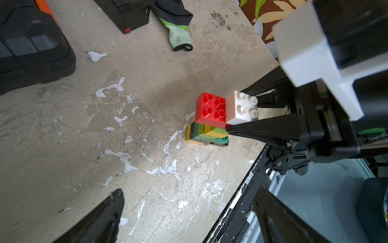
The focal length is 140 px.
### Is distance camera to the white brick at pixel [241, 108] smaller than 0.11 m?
no

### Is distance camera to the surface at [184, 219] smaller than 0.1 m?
no

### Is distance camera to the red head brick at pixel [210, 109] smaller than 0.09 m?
no

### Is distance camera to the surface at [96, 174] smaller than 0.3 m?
yes

